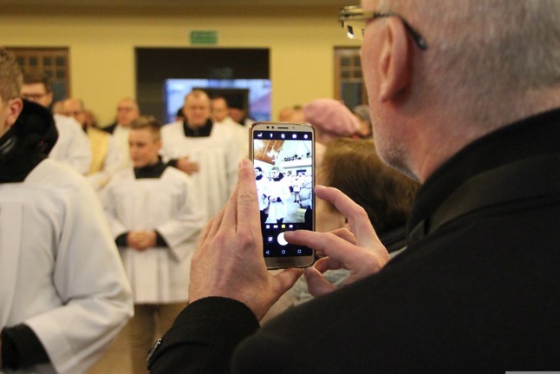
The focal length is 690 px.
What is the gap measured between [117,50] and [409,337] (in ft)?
33.9

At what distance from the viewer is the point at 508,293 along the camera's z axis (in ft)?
2.04

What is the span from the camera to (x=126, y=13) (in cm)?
1032

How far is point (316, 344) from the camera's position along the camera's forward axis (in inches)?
24.4

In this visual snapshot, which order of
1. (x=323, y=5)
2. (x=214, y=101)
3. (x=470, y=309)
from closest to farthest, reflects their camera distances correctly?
(x=470, y=309)
(x=214, y=101)
(x=323, y=5)

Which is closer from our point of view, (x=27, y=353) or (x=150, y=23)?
(x=27, y=353)

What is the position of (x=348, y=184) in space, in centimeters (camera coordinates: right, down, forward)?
(19, -1, 194)

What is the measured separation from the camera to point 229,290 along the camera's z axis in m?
1.00

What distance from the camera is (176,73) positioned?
14066 millimetres

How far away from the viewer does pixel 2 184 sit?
205 cm

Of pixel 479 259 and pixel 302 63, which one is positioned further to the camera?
pixel 302 63

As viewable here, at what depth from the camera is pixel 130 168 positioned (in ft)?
14.9

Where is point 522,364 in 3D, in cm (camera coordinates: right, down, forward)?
(22, 16, 61)

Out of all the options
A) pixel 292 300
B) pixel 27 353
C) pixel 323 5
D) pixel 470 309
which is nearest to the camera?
pixel 470 309

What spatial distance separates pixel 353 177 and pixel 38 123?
100 cm

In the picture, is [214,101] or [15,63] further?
[214,101]

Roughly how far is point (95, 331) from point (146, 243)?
218 centimetres

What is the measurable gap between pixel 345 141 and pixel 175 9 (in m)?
8.78

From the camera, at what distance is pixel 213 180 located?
6.07 metres

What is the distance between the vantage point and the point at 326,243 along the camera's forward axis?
109 cm

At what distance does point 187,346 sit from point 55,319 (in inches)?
47.0

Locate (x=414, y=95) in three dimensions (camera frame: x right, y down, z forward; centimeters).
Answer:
(16, -11, 80)

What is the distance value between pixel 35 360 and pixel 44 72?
9204mm
